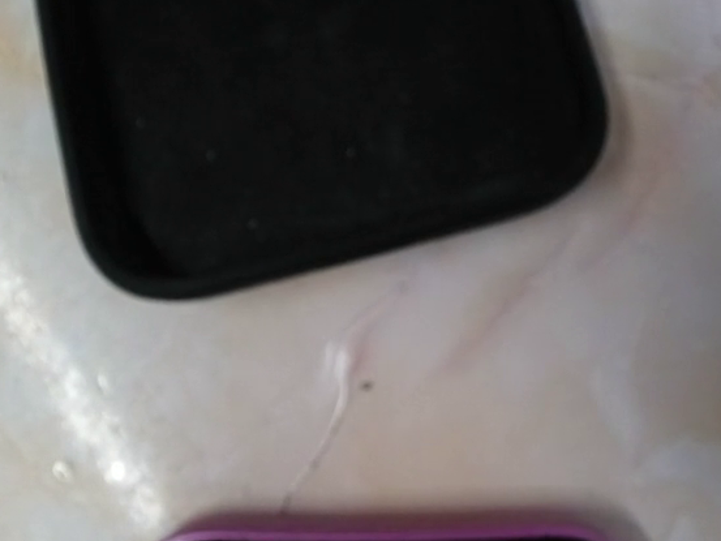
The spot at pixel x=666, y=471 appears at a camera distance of 94 millimeters.
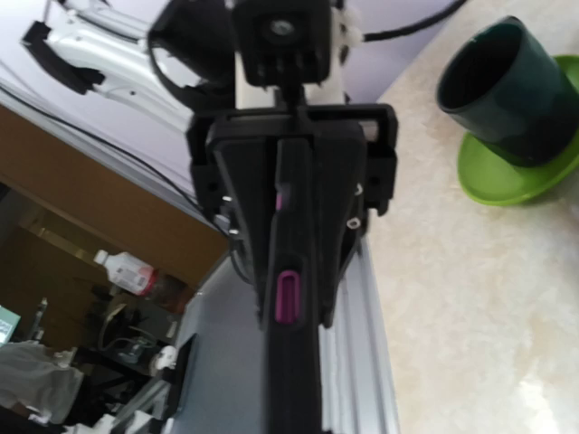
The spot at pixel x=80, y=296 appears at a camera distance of 4745 millimeters.
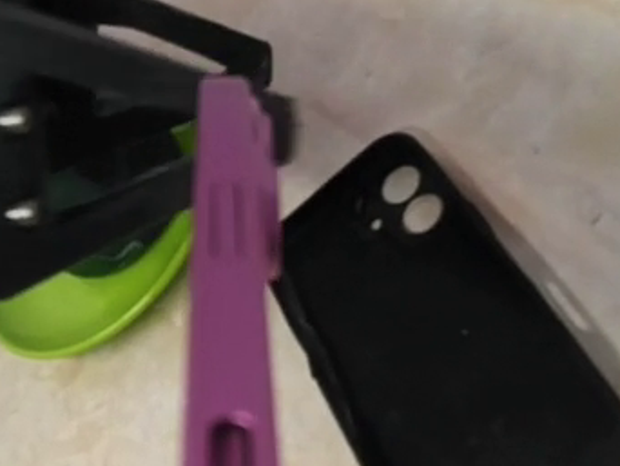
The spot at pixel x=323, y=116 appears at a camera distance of 380 millimeters.
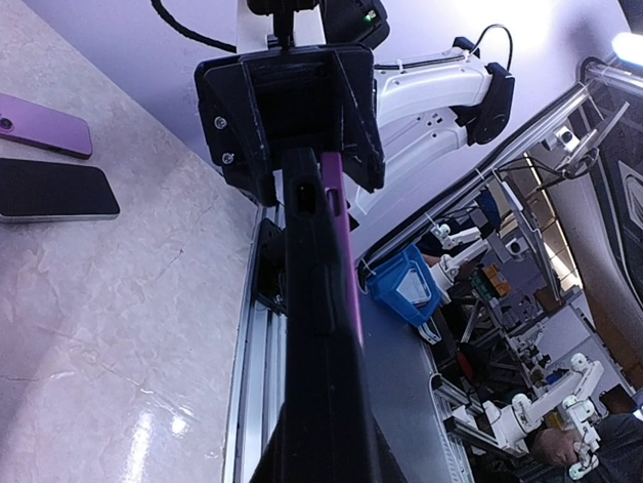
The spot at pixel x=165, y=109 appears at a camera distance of 607 millimeters.
